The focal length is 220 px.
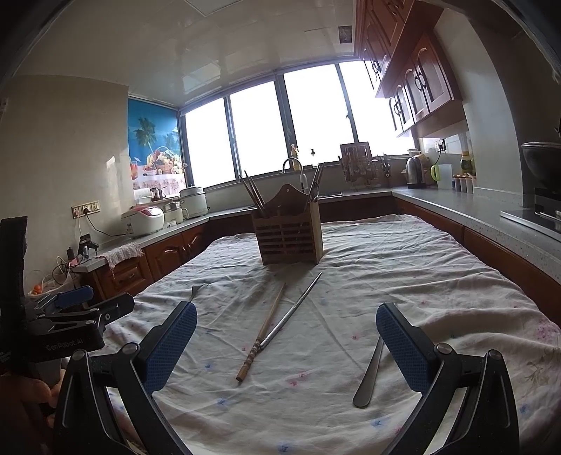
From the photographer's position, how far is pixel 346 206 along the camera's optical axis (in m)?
1.43

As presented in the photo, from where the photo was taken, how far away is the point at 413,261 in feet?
1.24

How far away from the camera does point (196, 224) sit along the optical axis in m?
1.55

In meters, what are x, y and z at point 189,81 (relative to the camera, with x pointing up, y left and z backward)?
(1.721, 1.039, -1.692)

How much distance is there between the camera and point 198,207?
6.447 feet

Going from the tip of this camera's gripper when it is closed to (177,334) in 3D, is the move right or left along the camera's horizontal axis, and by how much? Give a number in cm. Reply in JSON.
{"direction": "left", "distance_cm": 5.1}

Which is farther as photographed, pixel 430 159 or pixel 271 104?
pixel 271 104

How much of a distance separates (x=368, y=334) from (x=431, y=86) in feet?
4.28

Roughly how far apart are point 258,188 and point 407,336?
2.17 meters

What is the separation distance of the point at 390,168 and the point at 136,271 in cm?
196.4

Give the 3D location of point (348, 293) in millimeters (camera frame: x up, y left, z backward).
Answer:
(-86, -101, -329)

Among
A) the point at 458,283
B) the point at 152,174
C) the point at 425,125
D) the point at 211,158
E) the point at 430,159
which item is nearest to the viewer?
the point at 458,283

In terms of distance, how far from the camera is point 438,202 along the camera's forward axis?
0.67 m

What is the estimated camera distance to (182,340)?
0.09 m

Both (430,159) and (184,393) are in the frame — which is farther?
(430,159)

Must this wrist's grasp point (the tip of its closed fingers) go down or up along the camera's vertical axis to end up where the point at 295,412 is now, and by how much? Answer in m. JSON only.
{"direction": "down", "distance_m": 0.113}

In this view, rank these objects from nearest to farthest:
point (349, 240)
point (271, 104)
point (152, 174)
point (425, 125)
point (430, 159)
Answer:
point (349, 240) → point (425, 125) → point (430, 159) → point (152, 174) → point (271, 104)

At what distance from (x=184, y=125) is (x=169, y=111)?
297 millimetres

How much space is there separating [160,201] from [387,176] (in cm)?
201.8

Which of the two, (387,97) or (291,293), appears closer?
(291,293)

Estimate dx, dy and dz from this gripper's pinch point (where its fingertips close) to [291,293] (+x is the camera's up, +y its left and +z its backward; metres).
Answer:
(-0.056, -0.011, -0.237)

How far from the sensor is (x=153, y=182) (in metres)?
1.90

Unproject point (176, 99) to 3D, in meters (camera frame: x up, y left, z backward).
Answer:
(1.735, 1.339, -1.985)

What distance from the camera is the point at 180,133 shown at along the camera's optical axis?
229.6 centimetres

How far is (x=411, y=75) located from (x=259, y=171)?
5.926 feet

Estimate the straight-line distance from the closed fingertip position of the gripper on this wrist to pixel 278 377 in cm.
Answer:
12.0

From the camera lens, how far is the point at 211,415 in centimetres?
14.2
